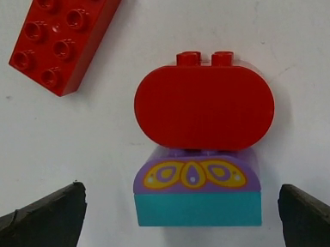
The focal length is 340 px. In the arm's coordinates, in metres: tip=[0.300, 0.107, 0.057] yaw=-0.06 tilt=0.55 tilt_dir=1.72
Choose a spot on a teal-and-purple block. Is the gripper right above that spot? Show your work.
Teal-and-purple block: at (197, 198)
Spot straight below the gripper: (186, 177)
Gap right in the picture ≈ 0.006 m
Gap up in the picture ≈ -0.012 m
Picture right, in the arm's axes = (cos(yaw), sin(yaw)) = (cos(-0.06), sin(-0.06)) = (0.998, -0.060)
Picture up, in the arm's axes = (-sin(yaw), cos(yaw)) = (0.060, 0.998)
Move = gap right * picture right + gap up * picture up = 0.006 * (0.998, -0.060) + (-0.012) * (0.060, 0.998) = (0.005, -0.012) m
Target = tip + move = (0.300, 0.107) + (0.005, -0.012) = (0.305, 0.095) m
Distance to move = sqrt(0.005^2 + (-0.012)^2) = 0.013 m
Lined up (within 0.02 m)? 0.013 < 0.02, so yes
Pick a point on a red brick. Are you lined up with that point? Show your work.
Red brick: at (66, 21)
Spot straight below the gripper: (186, 177)
Gap right in the picture ≈ -0.057 m
Gap up in the picture ≈ 0.072 m
Picture right, in the arm's axes = (cos(yaw), sin(yaw)) = (cos(-0.06), sin(-0.06)) = (0.998, -0.060)
Picture up, in the arm's axes = (-sin(yaw), cos(yaw)) = (0.060, 0.998)
Move = gap right * picture right + gap up * picture up = -0.057 * (0.998, -0.060) + 0.072 * (0.060, 0.998) = (-0.053, 0.075) m
Target = tip + move = (0.300, 0.107) + (-0.053, 0.075) = (0.247, 0.182) m
Distance to move = sqrt((-0.053)^2 + 0.075^2) = 0.092 m
Lined up (within 0.02 m)? 0.092 >= 0.02, so no
